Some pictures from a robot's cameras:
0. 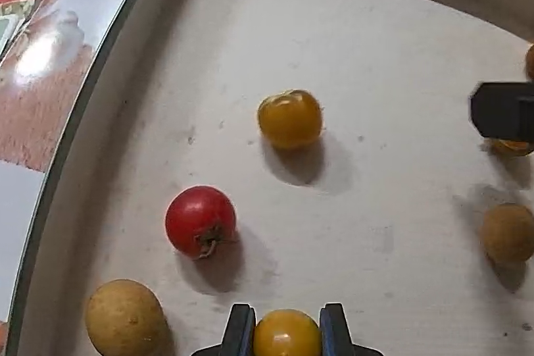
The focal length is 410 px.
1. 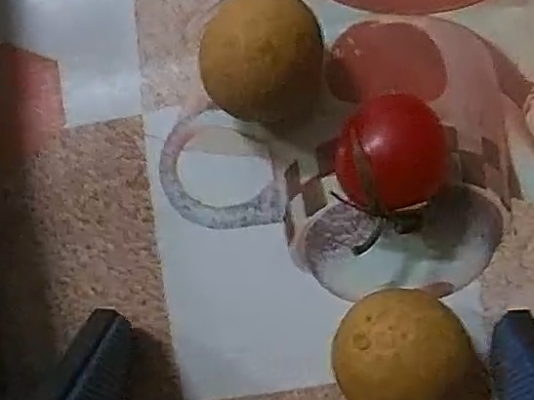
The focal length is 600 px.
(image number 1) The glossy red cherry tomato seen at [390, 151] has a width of 2 cm.
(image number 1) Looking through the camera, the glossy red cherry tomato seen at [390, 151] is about 11 cm away.
